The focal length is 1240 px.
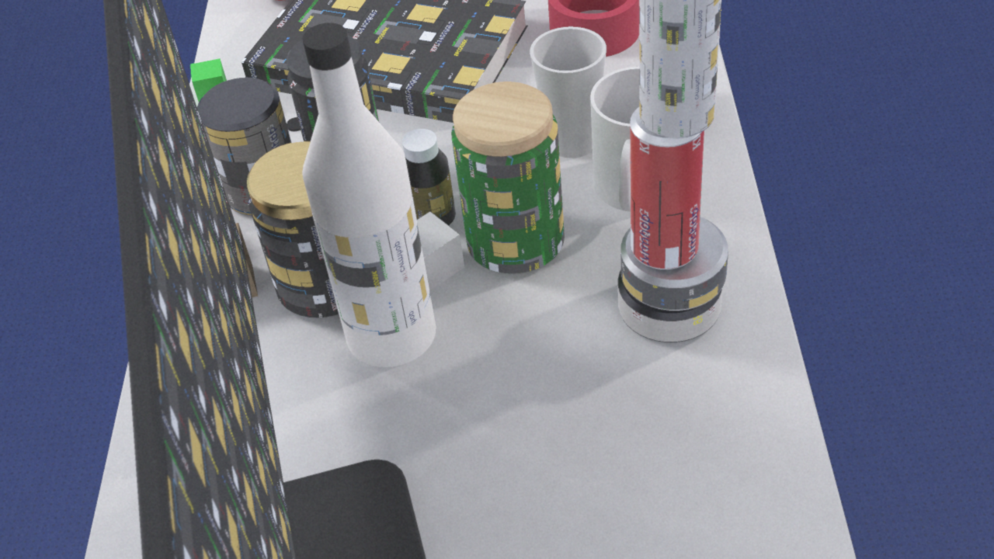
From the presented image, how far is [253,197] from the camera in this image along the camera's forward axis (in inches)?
38.32

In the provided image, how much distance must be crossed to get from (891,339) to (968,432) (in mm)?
206

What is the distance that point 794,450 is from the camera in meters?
0.923

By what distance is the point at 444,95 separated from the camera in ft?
3.935

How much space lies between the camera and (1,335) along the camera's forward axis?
2.210m

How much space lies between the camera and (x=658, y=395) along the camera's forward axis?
3.178 feet

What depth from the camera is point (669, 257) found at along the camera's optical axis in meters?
0.949

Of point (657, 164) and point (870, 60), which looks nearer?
point (657, 164)

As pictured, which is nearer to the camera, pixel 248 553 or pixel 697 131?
pixel 248 553

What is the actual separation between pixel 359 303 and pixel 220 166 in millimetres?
242

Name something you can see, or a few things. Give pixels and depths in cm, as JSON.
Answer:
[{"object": "cube", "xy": [206, 76], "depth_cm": 125.5}, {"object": "cup", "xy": [569, 84], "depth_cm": 109.5}]

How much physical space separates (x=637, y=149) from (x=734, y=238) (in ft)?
0.748

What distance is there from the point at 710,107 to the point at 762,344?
0.758 ft

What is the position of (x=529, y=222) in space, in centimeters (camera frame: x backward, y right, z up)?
(-102.3, 2.7, 4.7)

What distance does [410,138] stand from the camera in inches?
42.07

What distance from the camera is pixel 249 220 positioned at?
114.8cm

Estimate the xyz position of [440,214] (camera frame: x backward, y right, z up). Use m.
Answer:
(-1.105, -0.050, 0.058)

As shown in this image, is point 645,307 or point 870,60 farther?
point 870,60
